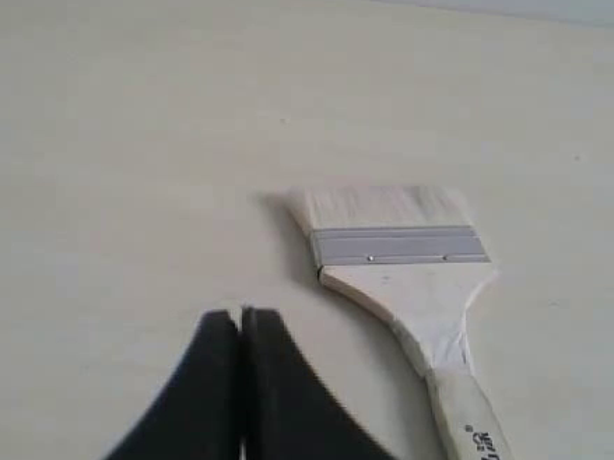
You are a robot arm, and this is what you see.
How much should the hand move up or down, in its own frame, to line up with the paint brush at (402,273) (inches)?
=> down by 4.3
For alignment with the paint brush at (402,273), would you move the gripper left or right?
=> right
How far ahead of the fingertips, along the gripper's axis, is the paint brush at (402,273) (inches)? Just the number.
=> 9.1
